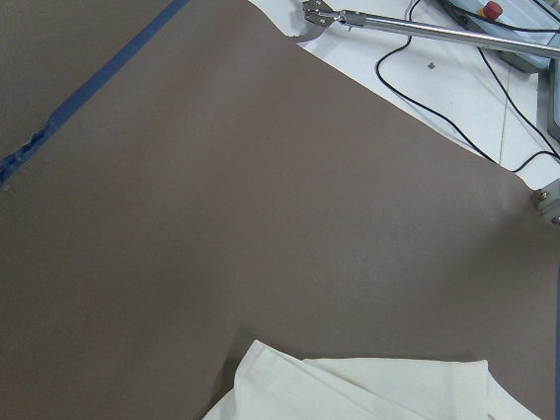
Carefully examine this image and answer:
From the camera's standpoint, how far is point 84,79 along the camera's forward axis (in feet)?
1.017

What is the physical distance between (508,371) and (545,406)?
0.035 metres

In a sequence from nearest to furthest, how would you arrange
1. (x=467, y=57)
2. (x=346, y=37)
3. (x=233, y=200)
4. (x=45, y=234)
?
1. (x=45, y=234)
2. (x=233, y=200)
3. (x=346, y=37)
4. (x=467, y=57)

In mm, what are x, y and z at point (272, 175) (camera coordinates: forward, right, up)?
(331, -6, 25)

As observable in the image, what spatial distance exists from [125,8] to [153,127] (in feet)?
0.377

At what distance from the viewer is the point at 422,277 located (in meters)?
0.338

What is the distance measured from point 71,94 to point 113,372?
0.180m

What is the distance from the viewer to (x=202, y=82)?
34.8 cm

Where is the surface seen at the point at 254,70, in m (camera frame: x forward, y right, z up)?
(0.375, -0.021, 0.114)

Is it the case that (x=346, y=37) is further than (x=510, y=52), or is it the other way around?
(x=510, y=52)

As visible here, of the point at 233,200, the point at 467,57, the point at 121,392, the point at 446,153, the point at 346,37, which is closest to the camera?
the point at 121,392

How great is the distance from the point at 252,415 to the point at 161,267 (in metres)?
0.097

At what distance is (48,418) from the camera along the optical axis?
0.213 meters

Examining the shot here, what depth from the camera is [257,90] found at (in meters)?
0.366

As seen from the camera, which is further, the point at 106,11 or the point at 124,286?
the point at 106,11

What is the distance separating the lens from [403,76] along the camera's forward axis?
63.4 centimetres

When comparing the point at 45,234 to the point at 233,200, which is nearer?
the point at 45,234

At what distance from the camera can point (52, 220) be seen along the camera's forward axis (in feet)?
0.845

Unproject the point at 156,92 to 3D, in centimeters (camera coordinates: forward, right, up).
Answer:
(32.8, -8.8, 8.4)

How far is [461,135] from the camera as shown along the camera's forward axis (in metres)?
0.620

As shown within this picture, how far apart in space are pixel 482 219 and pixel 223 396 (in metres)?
0.266

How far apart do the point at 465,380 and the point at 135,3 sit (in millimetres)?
370

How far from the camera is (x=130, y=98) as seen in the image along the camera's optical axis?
1.040 feet
